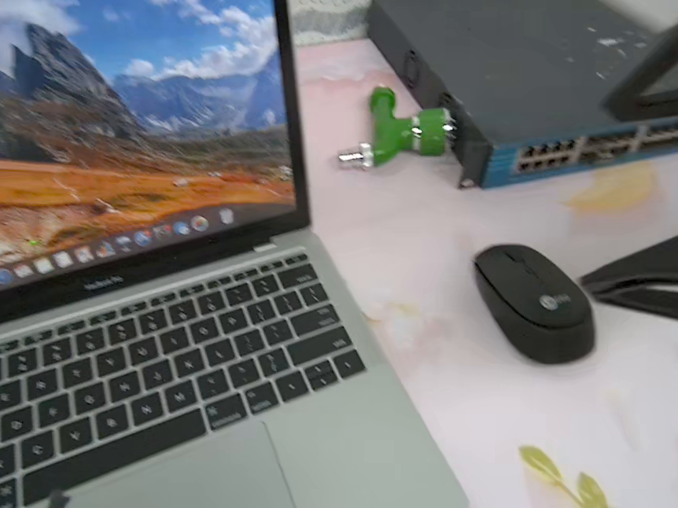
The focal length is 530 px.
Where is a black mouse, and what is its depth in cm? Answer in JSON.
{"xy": [536, 300], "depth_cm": 34.5}
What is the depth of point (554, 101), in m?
0.48
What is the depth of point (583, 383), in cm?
33.8
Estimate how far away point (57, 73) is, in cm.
30.0
